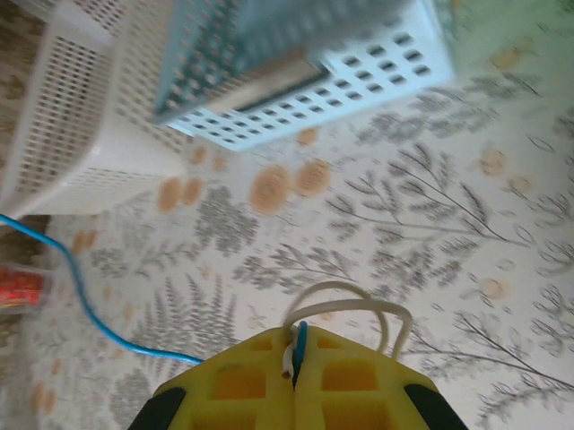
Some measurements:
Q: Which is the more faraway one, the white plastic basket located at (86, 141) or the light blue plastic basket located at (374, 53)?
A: The white plastic basket
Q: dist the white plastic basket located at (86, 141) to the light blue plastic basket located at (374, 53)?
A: 0.451 m
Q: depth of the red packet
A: 0.484 m
